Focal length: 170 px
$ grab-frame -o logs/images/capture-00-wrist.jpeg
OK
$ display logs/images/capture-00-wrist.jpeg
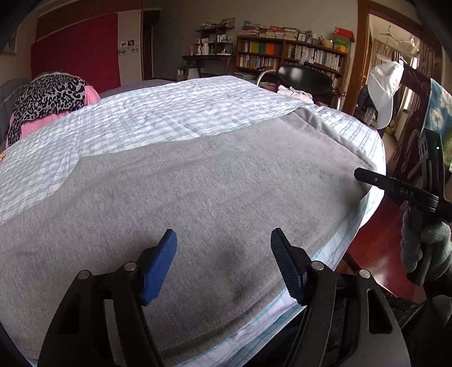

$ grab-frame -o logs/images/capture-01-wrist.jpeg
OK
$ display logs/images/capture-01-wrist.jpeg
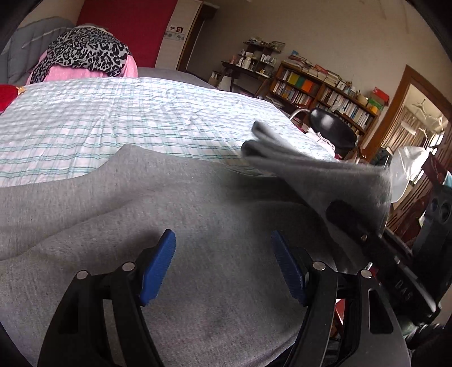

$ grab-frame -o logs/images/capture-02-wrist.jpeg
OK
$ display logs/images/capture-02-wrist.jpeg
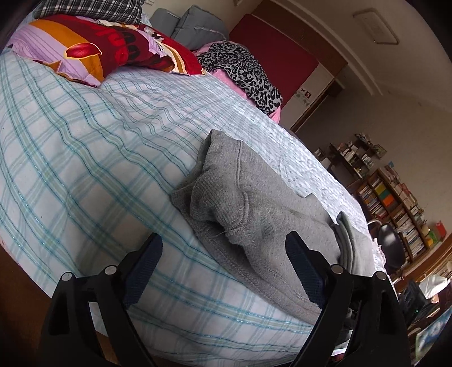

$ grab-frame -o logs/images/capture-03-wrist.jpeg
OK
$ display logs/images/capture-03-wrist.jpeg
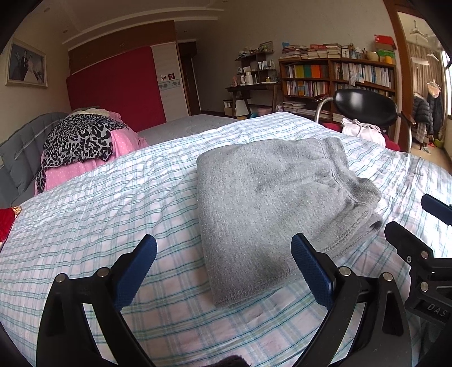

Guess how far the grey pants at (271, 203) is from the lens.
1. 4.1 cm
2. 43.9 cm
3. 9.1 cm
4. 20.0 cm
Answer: 4
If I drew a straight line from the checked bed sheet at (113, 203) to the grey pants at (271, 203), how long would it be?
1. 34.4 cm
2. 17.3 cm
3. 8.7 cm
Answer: 1
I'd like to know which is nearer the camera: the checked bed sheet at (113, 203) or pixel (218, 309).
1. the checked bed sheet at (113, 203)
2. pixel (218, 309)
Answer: 2
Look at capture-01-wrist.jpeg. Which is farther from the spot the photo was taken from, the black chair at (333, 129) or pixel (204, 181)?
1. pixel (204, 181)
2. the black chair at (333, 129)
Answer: 2
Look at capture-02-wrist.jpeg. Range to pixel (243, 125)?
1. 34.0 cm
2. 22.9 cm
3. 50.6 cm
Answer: 3
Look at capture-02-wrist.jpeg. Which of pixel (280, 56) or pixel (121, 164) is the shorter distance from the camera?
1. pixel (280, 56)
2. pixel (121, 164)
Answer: 2
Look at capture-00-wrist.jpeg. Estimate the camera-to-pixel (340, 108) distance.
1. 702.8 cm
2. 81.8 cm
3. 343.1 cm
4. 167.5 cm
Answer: 4
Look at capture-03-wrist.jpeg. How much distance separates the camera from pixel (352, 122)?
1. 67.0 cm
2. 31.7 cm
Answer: 1
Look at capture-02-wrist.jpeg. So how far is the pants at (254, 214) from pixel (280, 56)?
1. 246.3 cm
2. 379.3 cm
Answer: 2
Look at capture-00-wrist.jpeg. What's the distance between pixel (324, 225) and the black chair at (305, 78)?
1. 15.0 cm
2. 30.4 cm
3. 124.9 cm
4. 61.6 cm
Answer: 3
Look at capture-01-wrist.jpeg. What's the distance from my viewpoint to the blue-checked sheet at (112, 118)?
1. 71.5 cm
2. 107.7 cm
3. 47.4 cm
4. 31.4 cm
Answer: 4
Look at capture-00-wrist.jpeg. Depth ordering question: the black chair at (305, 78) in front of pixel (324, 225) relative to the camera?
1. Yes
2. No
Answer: 2
